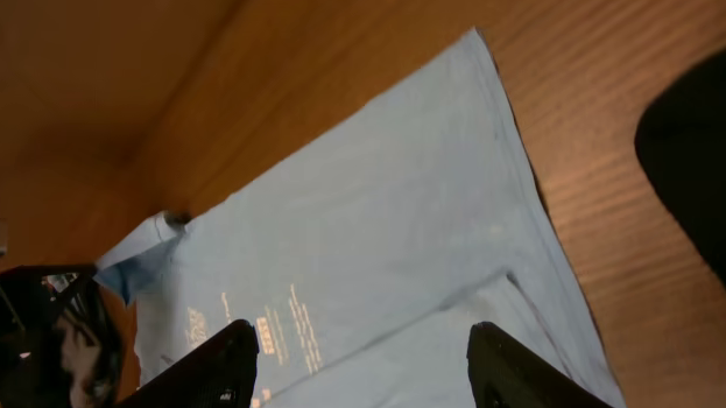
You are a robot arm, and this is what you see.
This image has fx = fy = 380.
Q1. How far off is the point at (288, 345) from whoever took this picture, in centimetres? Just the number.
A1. 40.3

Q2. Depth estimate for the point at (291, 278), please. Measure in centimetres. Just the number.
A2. 40.3

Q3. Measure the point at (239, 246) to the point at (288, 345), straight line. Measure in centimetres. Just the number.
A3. 13.3

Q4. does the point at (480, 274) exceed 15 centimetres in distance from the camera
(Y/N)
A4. Y.

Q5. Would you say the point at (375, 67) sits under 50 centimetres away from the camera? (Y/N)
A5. Y.

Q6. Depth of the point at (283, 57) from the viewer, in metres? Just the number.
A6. 0.423

